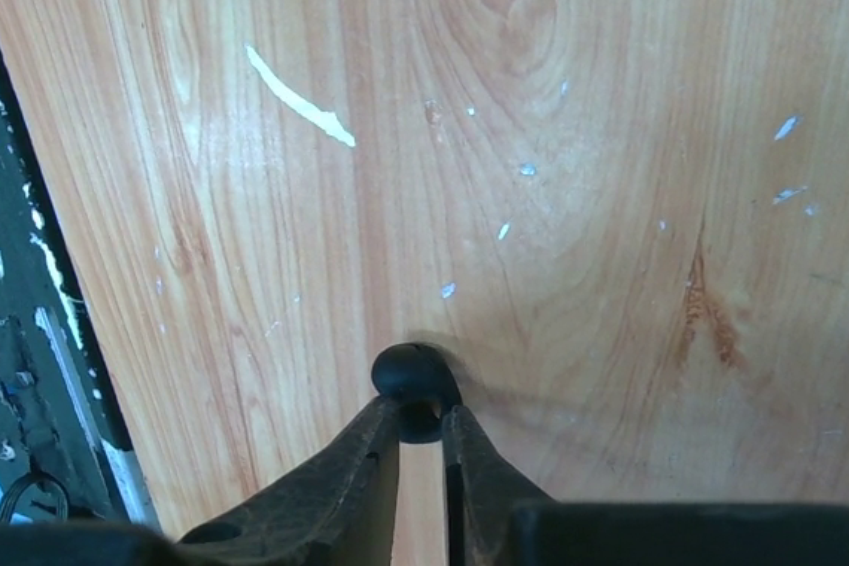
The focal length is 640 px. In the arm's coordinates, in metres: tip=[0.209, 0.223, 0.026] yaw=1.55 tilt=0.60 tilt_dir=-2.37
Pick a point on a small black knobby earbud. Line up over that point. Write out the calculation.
Small black knobby earbud: pixel (407, 373)
Where the gripper would land: (436, 398)
Gap right in the image ≈ -0.007 m
Gap up in the image ≈ 0.006 m
Image right, in the arm's axes = (cos(yaw), sin(yaw)) = (cos(1.55), sin(1.55)) = (0.021, 1.000)
Image up, in the arm's axes = (-sin(yaw), cos(yaw)) = (-1.000, 0.021)
Move = gap right * image right + gap up * image up = -0.007 * (0.021, 1.000) + 0.006 * (-1.000, 0.021) = (-0.006, -0.007) m
Target = tip + move = (0.209, 0.223) + (-0.006, -0.007) = (0.203, 0.216) m
Length of the move = sqrt((-0.006)^2 + (-0.007)^2) = 0.009 m
Already lined up (within 0.02 m)? 0.009 < 0.02, so yes
